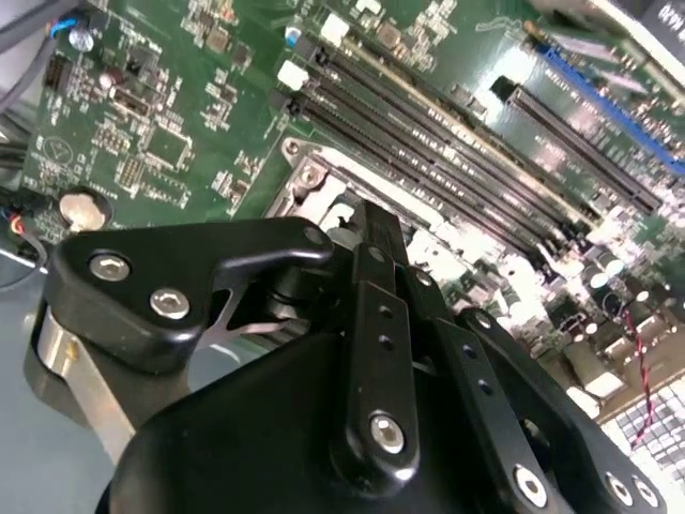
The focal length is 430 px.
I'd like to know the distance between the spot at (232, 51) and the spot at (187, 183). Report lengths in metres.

around 0.061 m

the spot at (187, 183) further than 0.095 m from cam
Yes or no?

yes

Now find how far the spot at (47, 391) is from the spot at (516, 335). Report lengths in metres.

around 0.223 m

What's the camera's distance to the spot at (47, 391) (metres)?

around 0.080 m

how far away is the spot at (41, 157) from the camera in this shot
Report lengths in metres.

around 0.186 m

